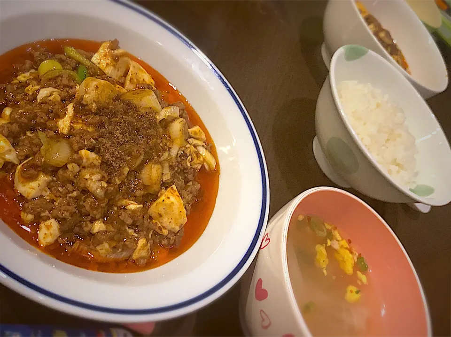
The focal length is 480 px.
**Please estimate the real-world length of the white rice located at (381, 129), taking its longest visible dimension. Report lengths in centimetres. Leave out the unit.**
8.8

